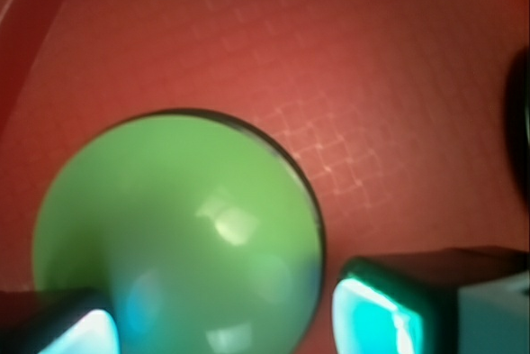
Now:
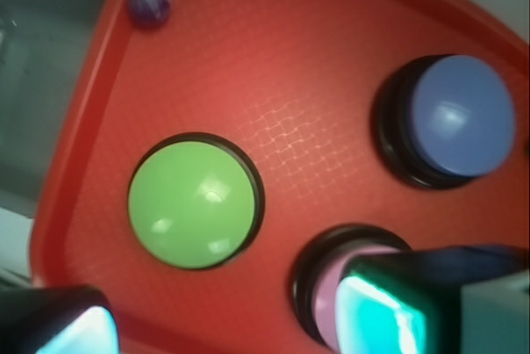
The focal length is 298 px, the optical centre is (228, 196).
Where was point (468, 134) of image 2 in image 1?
out of view
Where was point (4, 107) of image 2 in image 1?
out of view
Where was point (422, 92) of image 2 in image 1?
out of view
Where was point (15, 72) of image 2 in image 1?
out of view
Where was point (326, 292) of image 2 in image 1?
out of view
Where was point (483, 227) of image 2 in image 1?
out of view
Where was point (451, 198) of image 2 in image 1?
out of view
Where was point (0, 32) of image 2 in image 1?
out of view
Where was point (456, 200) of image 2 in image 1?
out of view
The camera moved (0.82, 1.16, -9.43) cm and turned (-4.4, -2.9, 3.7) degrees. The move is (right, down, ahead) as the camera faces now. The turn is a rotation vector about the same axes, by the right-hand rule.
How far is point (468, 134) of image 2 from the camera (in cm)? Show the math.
Match in image 1: out of view, so can't triangulate
Depth: about 15.5 cm
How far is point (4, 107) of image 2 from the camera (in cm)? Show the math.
Match in image 1: out of view, so can't triangulate
Depth: about 21.4 cm
